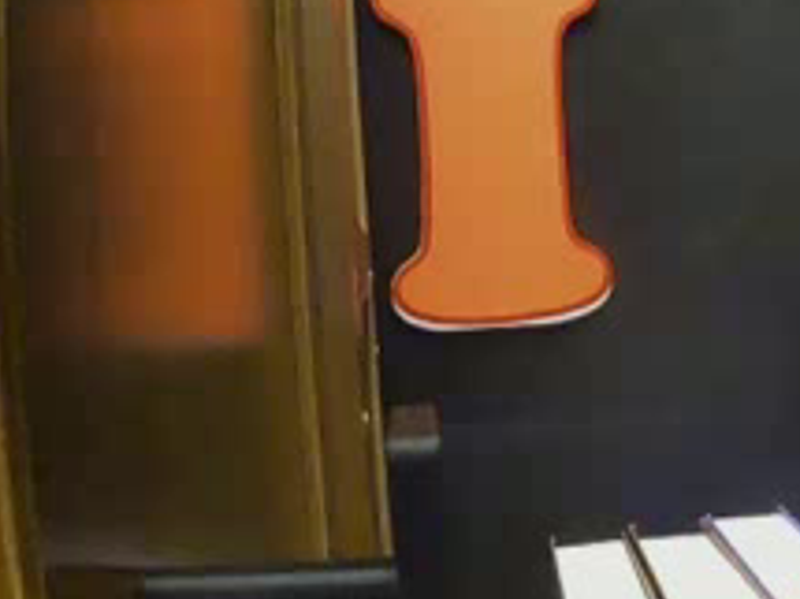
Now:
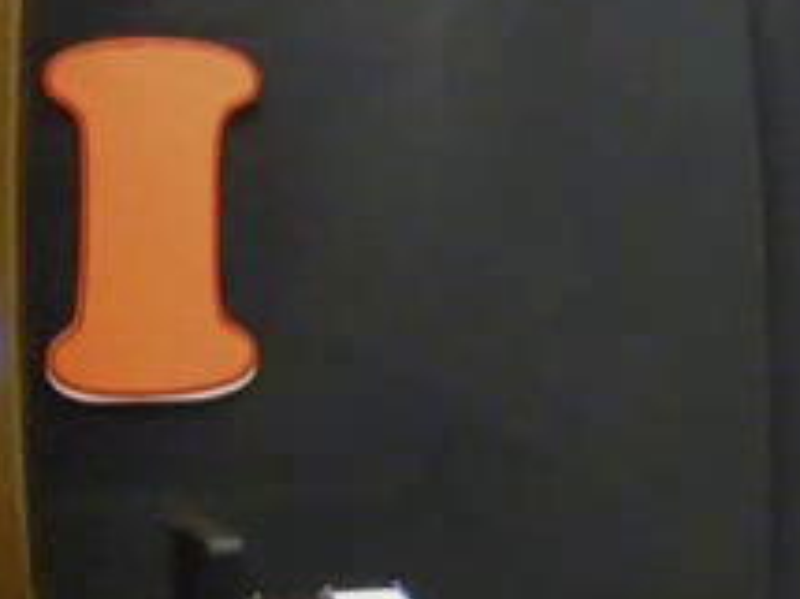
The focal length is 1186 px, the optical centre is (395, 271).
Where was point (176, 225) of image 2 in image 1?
[520, 142]
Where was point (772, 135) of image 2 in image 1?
out of view
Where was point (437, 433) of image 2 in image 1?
out of view
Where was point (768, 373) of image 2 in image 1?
out of view
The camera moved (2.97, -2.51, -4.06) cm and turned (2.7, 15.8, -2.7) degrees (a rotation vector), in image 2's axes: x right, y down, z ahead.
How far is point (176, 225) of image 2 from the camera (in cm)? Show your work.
Same point in image 1: (520, 142)
Lens distortion: too large to triangulate
Depth ≈ 95.6 cm
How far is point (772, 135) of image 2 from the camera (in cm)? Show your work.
Same point in image 1: out of view, so can't triangulate
Depth ≈ 107.3 cm
